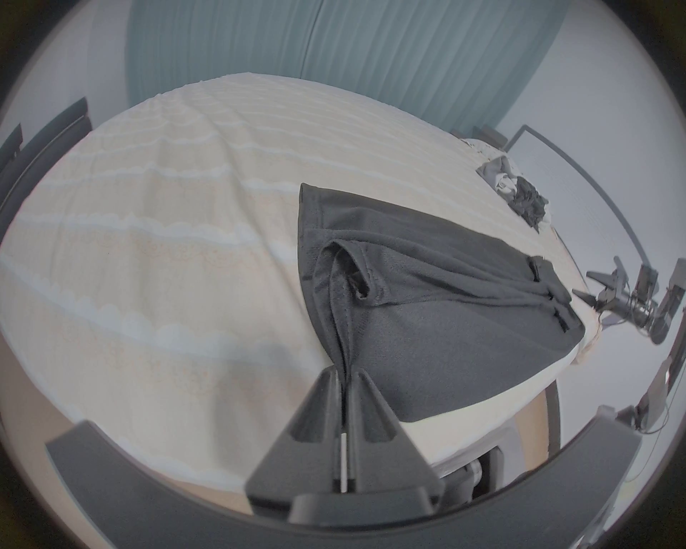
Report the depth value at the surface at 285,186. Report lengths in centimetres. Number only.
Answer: 16.7
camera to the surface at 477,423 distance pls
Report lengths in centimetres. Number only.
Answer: 10.2
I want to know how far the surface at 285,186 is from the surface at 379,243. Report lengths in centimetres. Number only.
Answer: 10.8
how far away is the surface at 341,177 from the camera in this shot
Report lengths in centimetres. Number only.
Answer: 20.4
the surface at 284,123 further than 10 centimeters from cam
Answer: Yes.
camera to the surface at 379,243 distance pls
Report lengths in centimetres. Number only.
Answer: 14.0
